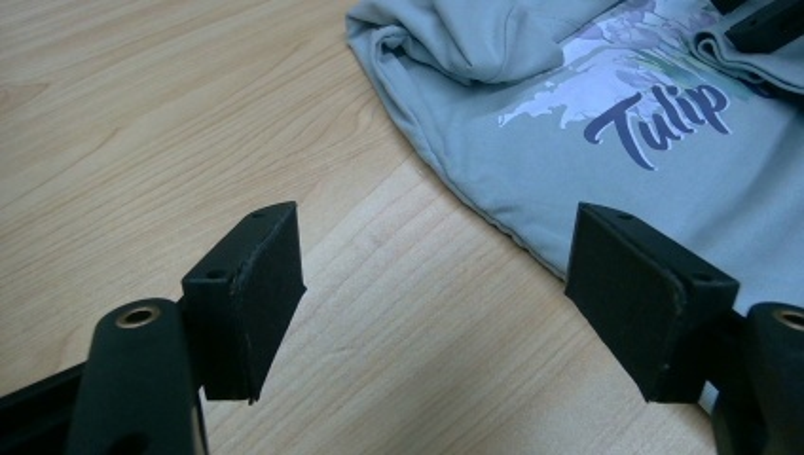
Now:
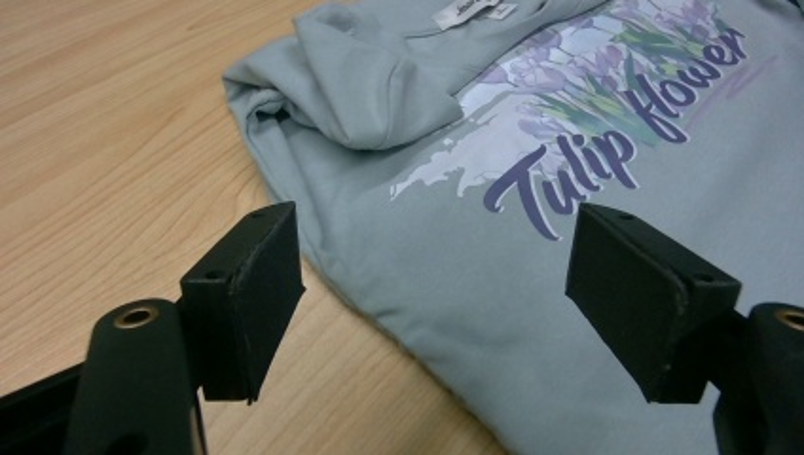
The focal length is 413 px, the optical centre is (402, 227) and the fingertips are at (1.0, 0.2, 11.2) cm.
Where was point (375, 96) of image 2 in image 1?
[492, 34]
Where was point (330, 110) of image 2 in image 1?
[453, 42]
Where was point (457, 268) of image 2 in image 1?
[562, 184]
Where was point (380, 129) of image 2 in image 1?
[496, 62]
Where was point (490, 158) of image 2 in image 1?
[589, 99]
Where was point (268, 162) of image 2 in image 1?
[394, 83]
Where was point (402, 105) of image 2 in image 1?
[515, 44]
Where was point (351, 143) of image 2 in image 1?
[473, 70]
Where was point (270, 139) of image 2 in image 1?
[393, 67]
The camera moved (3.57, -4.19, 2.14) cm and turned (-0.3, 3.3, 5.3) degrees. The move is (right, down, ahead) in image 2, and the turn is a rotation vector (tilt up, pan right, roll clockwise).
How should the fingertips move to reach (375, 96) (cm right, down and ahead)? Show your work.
Match in image 1: (492, 34)
Lens distortion: small
Without the rotation = (492, 34) rotated by (0.3, -3.3, -5.3) degrees = (449, 27)
Disparity in x = 449 - 375 = 74 px
Pixels from centre = 449 - 402 = 47 px
Depth = (focal length × move right - pixels from centre × move ahead) / disparity = (413 × 3.57 - 47 × 2.14) / 74 = (1474.41 - 100.58) / 74 = 1373.83 / 74 = 18.6 cm
Right of the camera = (x - centre x) × depth / focal length = (375 - 402) × 18.6 / 413 = -1.2 cm
Down from the camera = (y - centre y) × depth / focal length = (96 - 227) × 18.6 / 413 = -5.9 cm
From the fingertips = (right, down, depth) - fingertips = (-1.2, -5.9, 18.6) - (1.0, 0.2, 11.2) = (-2.2, -6.1, 7.4) cm
Is that point where the fingertips would close? no
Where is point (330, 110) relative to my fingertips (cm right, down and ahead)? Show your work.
Match in image 1: (453, 42)
Lens distortion: small
Without the rotation = (453, 42) rotated by (0.3, -3.3, -5.3) degrees = (412, 37)
Disparity in x = 412 - 330 = 82 px
Pixels from centre = 412 - 402 = 10 px
Depth = (focal length × move right - pixels from centre × move ahead) / disparity = (413 × 3.57 - 10 × 2.14) / 82 = (1474.41 - 21.4) / 82 = 1453.01 / 82 = 17.7 cm
Right of the camera = (x - centre x) × depth / focal length = (330 - 402) × 17.7 / 413 = -3.1 cm
Down from the camera = (y - centre y) × depth / focal length = (110 - 227) × 17.7 / 413 = -5.0 cm
From the fingertips = (right, down, depth) - fingertips = (-3.1, -5.0, 17.7) - (1.0, 0.2, 11.2) = (-4.1, -5.2, 6.5) cm
Is that point where the fingertips would close? no
